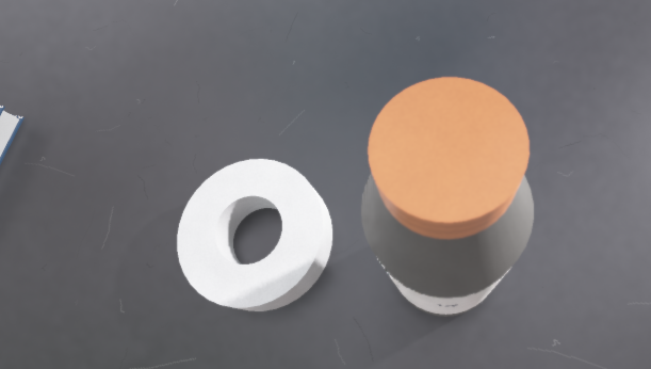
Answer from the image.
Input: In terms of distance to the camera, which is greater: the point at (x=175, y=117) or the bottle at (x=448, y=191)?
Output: point at (x=175, y=117)
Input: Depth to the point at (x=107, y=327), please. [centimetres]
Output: 22.7
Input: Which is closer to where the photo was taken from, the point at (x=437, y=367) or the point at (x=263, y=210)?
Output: point at (x=437, y=367)
